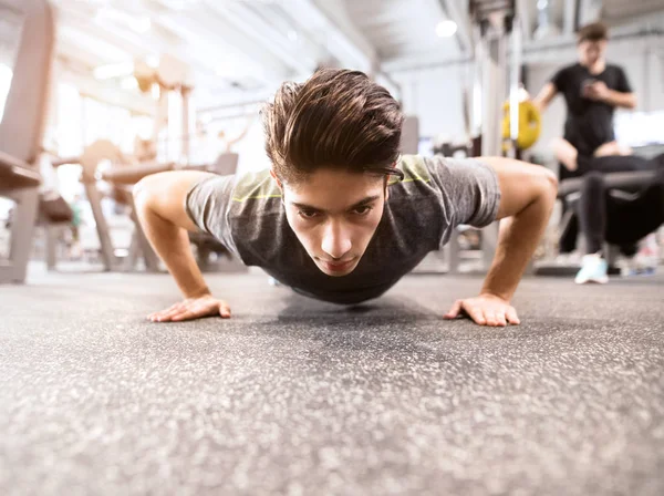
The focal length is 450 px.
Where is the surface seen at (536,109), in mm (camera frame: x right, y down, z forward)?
(962, -655, 2111)

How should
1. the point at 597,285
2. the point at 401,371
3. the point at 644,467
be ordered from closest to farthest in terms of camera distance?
the point at 644,467
the point at 401,371
the point at 597,285

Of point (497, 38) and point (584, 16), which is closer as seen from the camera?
point (497, 38)

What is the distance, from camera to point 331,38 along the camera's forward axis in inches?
189

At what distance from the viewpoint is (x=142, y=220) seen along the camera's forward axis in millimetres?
858

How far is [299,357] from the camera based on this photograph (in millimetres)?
526

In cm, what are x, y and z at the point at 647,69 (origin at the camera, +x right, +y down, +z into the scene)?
(357, -202, 505)

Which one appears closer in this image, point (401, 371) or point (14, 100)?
point (401, 371)

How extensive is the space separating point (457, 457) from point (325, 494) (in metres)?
0.09

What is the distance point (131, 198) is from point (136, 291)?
123cm

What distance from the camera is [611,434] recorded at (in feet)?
0.97

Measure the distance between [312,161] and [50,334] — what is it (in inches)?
20.5

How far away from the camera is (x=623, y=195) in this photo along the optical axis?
6.54ft

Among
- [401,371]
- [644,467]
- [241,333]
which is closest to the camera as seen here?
[644,467]

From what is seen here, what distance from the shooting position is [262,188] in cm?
73

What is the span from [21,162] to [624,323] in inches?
73.8

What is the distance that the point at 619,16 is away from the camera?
15.6 feet

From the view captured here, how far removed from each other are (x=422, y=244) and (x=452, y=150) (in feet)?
6.28

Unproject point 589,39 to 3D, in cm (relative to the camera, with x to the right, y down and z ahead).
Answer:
(114, -93, 199)

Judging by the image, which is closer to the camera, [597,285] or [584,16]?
[597,285]

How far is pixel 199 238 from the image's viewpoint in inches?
96.8

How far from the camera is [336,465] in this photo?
0.86ft

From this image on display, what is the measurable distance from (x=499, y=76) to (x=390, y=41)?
3602 mm
